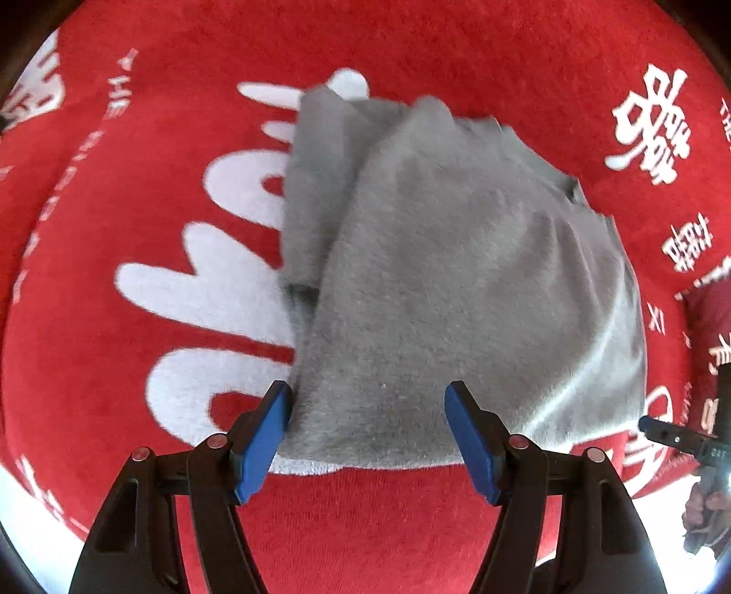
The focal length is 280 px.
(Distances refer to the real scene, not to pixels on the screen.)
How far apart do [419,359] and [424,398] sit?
0.020m

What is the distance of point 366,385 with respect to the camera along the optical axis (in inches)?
5.11

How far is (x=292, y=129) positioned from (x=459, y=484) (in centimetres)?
28.8

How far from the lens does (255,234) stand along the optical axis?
154mm

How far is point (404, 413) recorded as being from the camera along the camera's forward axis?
5.23 inches

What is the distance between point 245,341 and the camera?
5.55 inches

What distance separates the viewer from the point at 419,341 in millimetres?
142

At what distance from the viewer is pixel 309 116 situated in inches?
6.35

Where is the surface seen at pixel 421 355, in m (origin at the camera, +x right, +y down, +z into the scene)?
(0.028, 0.023, 0.141)

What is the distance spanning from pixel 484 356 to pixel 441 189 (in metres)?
0.108

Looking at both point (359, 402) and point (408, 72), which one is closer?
point (359, 402)

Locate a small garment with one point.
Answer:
(457, 283)

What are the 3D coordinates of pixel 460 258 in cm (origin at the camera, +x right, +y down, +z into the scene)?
(5.4, -3.0, 15.6)

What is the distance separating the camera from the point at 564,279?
7.23 inches

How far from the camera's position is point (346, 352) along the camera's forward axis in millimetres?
130

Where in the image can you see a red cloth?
[137, 137]

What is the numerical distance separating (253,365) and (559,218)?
28.2 cm
